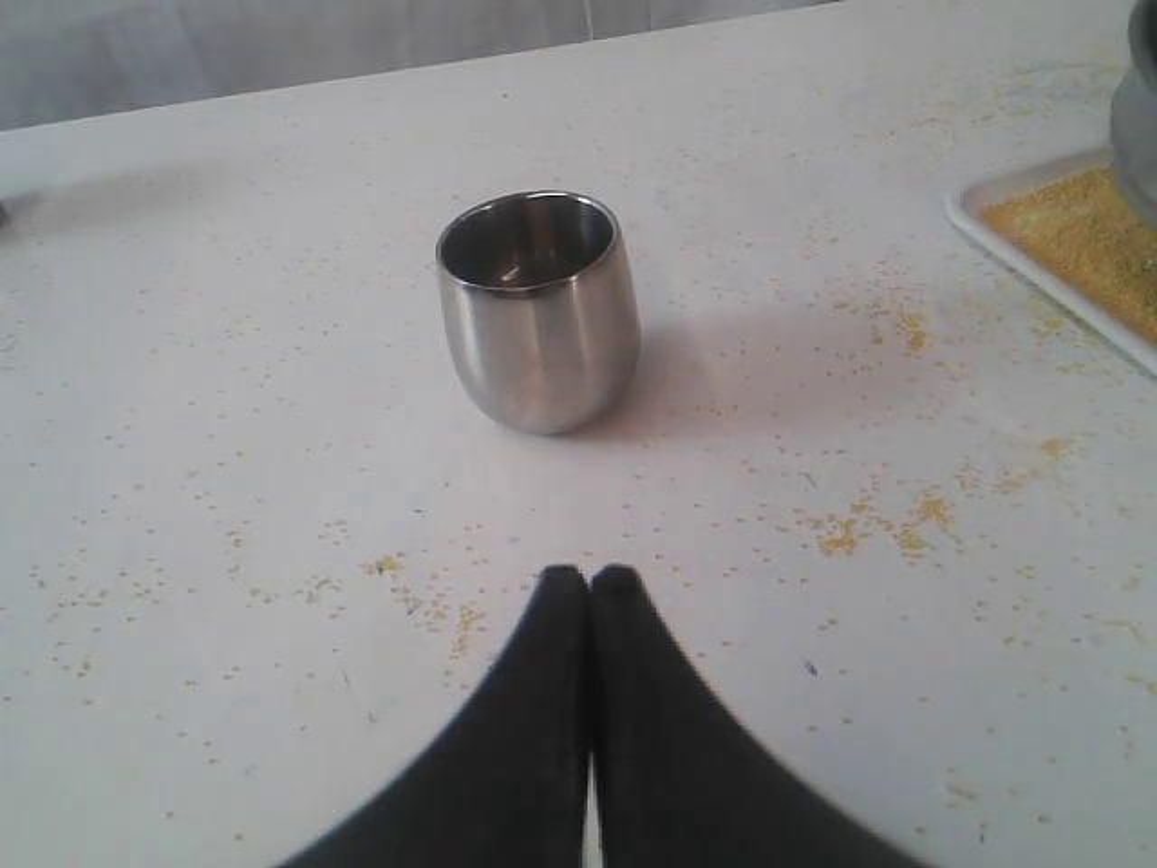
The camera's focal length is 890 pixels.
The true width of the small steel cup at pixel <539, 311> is 3 in.
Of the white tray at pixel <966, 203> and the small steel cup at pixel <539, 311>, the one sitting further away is the white tray.
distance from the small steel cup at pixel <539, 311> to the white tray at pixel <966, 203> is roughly 10 in
